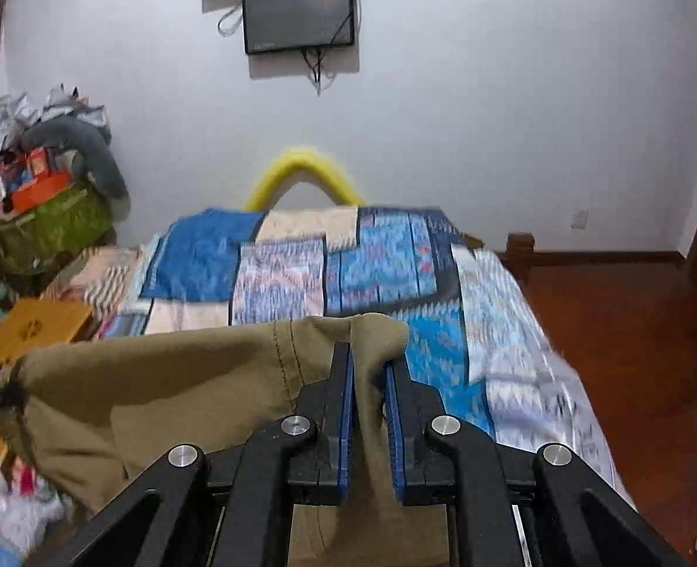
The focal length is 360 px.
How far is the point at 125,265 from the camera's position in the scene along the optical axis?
0.875 meters

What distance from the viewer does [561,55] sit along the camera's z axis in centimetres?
102.4

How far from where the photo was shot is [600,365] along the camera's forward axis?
1051 millimetres

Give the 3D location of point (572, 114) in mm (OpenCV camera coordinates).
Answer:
(921, -689, 1162)

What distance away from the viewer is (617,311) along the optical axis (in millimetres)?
1251

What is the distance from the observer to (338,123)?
126.9 centimetres

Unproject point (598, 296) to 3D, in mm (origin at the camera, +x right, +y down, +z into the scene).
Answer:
(1120, 71, 1345)

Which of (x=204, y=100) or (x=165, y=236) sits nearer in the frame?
(x=165, y=236)

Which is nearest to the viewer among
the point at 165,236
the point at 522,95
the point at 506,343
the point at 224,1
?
the point at 506,343

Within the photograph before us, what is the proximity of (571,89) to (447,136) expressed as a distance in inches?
22.97

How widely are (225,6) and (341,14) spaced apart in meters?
0.459

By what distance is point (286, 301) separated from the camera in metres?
0.620

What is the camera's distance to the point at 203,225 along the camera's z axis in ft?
2.357

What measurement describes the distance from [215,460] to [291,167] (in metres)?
1.384

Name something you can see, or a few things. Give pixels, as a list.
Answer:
- pants [188, 378]

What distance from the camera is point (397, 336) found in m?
0.107

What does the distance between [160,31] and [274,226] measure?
43.93 inches
